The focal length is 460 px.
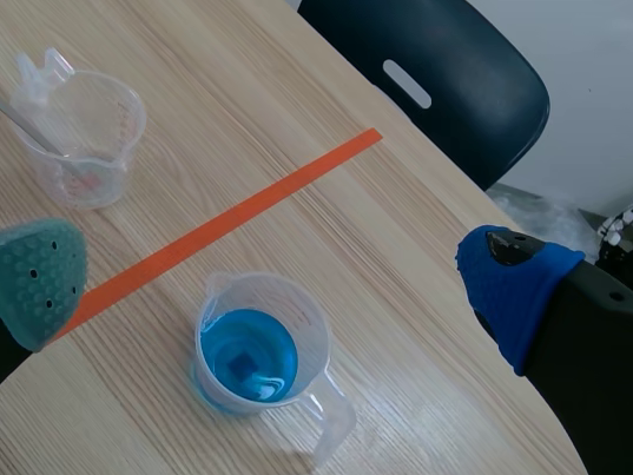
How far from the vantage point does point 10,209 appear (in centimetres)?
37.8

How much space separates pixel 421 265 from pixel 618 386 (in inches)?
17.28

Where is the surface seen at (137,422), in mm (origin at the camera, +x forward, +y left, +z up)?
(337, 131, -135)

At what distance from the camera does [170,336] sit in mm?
375

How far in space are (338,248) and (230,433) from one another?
8.12 inches

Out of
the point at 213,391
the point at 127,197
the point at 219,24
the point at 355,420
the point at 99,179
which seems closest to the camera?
the point at 213,391

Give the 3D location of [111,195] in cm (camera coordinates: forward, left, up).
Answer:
(38.9, 17.4, 3.6)

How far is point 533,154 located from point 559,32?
483mm

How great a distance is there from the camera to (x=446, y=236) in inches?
21.30

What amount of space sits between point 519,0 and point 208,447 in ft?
4.10

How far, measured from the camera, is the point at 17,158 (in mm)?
401

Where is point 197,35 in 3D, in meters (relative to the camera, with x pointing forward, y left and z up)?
(0.558, 0.146, 0.247)

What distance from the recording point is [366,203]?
0.52m

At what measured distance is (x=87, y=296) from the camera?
0.37m

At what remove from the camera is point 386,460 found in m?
0.39

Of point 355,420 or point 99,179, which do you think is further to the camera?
point 355,420

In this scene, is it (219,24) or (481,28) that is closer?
(219,24)

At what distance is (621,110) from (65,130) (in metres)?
1.52

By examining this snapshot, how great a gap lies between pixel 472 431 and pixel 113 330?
33.0cm

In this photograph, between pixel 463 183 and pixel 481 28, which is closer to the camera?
pixel 463 183

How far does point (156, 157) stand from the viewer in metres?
0.45

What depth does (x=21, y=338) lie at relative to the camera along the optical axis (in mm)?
89

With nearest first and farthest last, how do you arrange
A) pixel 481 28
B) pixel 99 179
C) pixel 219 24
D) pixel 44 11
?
pixel 99 179, pixel 44 11, pixel 219 24, pixel 481 28
